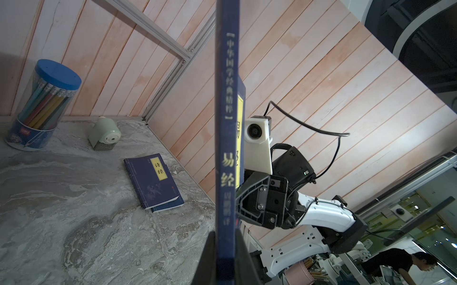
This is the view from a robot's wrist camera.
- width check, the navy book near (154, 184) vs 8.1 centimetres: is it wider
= Yep
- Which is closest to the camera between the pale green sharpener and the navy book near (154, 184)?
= pale green sharpener
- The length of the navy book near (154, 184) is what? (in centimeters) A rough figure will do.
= 18
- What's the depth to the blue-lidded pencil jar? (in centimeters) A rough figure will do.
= 31
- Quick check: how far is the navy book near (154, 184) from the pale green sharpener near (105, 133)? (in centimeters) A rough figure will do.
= 21
